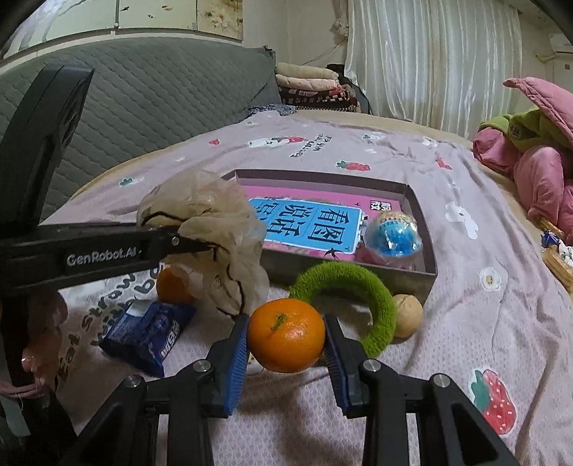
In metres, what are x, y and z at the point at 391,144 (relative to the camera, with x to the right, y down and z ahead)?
(0.322, -0.283, 0.652)

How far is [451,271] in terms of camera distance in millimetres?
201

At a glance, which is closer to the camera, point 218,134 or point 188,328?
point 188,328

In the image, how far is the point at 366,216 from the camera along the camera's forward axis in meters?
0.299

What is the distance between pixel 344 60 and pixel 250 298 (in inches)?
115.06

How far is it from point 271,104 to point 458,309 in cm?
170.3

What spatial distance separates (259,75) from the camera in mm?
1425

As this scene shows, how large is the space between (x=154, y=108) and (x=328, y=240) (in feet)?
3.035

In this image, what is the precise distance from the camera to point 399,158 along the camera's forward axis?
55.9cm

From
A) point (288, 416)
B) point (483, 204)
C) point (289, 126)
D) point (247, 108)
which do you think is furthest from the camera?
point (247, 108)

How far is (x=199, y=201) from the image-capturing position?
0.130 meters

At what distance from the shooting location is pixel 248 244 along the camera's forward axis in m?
0.125

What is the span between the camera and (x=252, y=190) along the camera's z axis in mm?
399

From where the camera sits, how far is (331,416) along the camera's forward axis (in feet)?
0.362

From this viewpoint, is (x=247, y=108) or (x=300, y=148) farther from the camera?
(x=247, y=108)

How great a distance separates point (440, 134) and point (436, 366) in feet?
4.593

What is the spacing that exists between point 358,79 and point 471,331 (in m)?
2.775

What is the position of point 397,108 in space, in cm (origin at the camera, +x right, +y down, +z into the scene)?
(122.5, -143.3, 219.2)

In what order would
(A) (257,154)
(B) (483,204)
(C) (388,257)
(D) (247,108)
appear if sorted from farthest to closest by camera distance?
(D) (247,108)
(A) (257,154)
(B) (483,204)
(C) (388,257)

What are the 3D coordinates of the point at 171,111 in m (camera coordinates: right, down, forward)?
(-0.487, -0.533, 0.838)

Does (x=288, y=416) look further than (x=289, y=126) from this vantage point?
No

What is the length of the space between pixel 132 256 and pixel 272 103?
184.6cm

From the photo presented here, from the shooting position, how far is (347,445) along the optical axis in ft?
0.300
